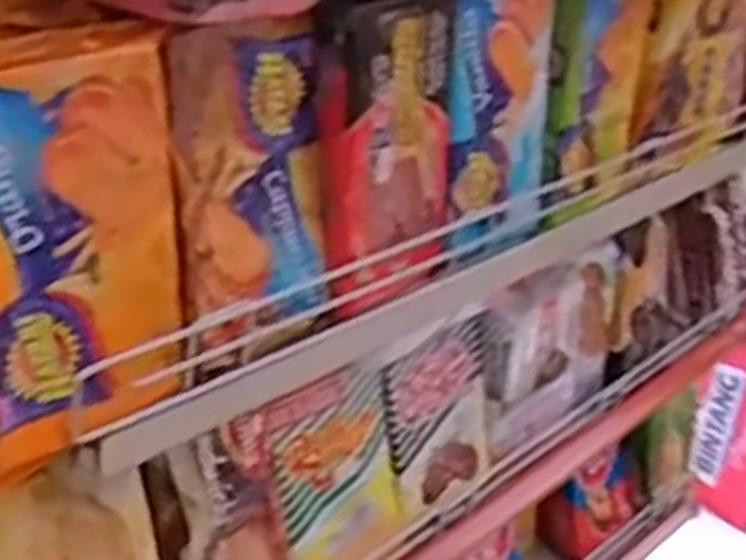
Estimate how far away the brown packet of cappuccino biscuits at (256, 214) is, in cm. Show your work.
Edge pixels: (234, 24), (262, 353)
True span ≈ 18.0 cm
Apparent span = √((262 − 234)² + (353 − 24)²) = 330 px
Focal length ≈ 1160 px
Depth = focal length × true span ÷ apparent span = 1160 × 18.0 ÷ 330 = 63.3 cm
